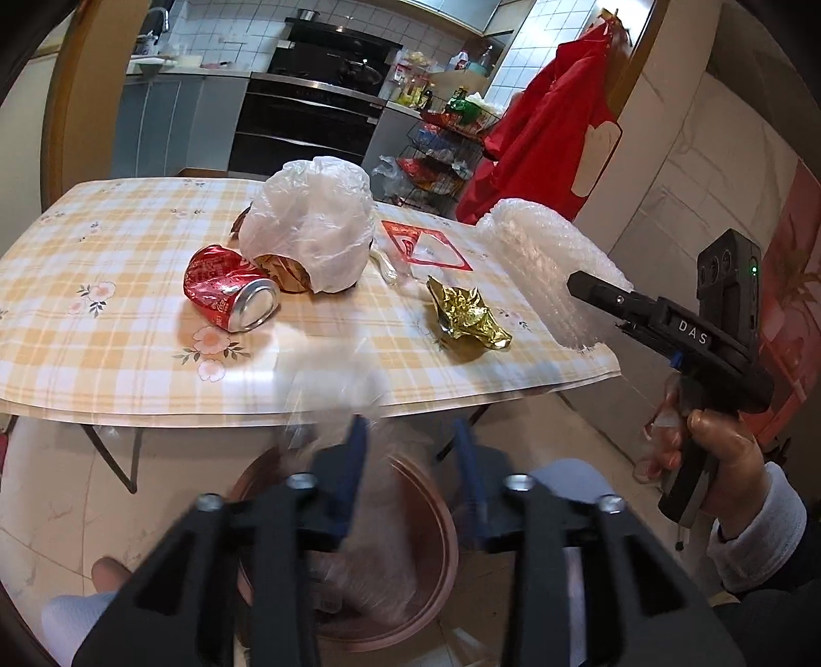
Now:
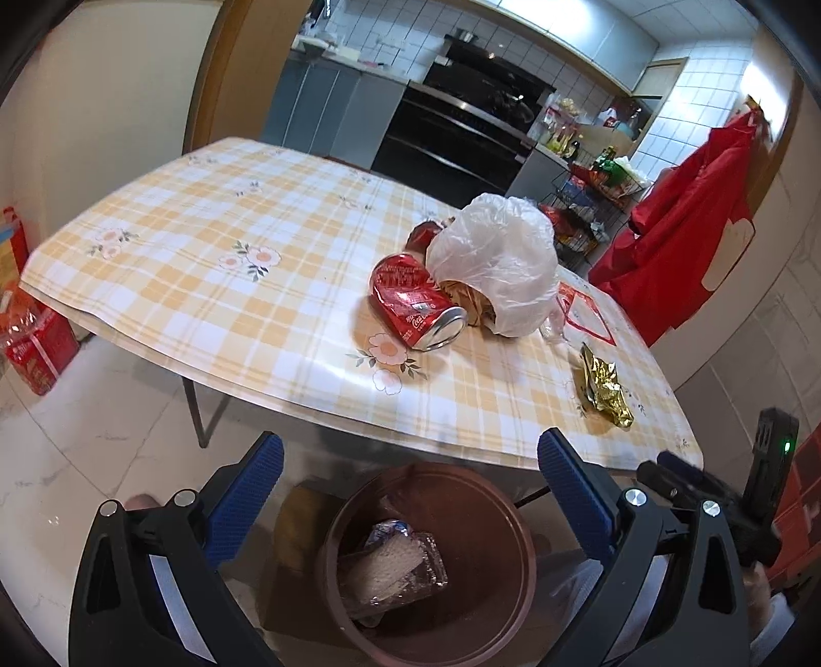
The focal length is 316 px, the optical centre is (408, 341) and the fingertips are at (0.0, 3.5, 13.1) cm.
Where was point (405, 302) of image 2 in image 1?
[215, 291]
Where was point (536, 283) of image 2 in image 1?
[345, 232]
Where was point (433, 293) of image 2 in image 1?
[247, 274]
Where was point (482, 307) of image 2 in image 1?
[299, 272]
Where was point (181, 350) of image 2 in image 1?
[50, 398]
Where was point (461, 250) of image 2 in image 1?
[264, 223]
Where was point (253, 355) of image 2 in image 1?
[98, 383]
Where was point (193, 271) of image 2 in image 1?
[49, 326]
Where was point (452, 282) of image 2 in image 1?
[264, 257]
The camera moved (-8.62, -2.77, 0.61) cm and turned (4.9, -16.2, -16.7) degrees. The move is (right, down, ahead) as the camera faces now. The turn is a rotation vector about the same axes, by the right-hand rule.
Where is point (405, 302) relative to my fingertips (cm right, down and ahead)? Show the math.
Same point in image 1: (215, 291)
Lens distortion: too large to triangulate
Estimated depth ~ 29.9 cm
Right of the camera = (x - centre x) * depth / focal length = (405 - 408) * 29.9 / 316 = -0.3 cm
Down from the camera = (y - centre y) * depth / focal length = (302 - 341) * 29.9 / 316 = -3.7 cm
From the fingertips = (right, down, depth) - fingertips = (-0.3, -3.7, 29.9) - (0.0, 3.5, 13.1) = (-0.3, -7.2, 16.8) cm
Between the fingers? no
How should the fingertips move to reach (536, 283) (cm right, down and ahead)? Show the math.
Same point in image 1: (345, 232)
Lens distortion: too large to triangulate
Estimated depth ~ 33.1 cm
Right of the camera ~ 14.4 cm
Down from the camera ~ -6.4 cm
From the fingertips = (right, down, depth) - fingertips = (14.4, -6.4, 33.1) - (0.0, 3.5, 13.1) = (14.4, -9.9, 20.0) cm
Between the fingers? no
